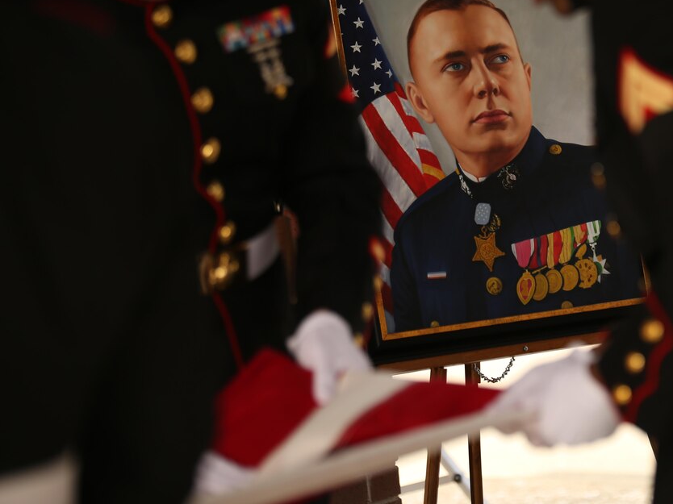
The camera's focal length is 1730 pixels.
Which of the medal on uniform at x=262, y=45 and the framed portrait painting is at the greater distance from the camera?
(1) the medal on uniform
(2) the framed portrait painting
2
Estimate the real-world distance between the framed portrait painting at x=478, y=162 and the medal on uniform at x=262, y=45.
(1) 0.80 m
(2) 0.42 m
(3) 1.56 m
1
Distance to pixel x=430, y=117 exceeds distance to the white glove at x=562, y=403 by how much?
(1) 0.96 m
(2) 0.65 m
1
